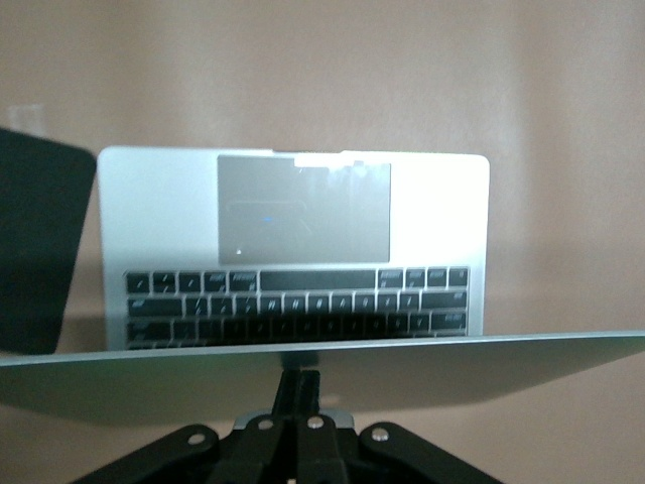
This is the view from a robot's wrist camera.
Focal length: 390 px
Tell me how far into the scene the keyboard at (303,304) sits, measured from the camera. Give it in cm.
31.0

What's the additional depth of point (612,247) compared with point (60,221) in cm?
6.3

depth from camera for point (271,373)
Give it in cm.
17.8

Point (315,359) and point (94,303): which of them is farther from the lens?
point (94,303)

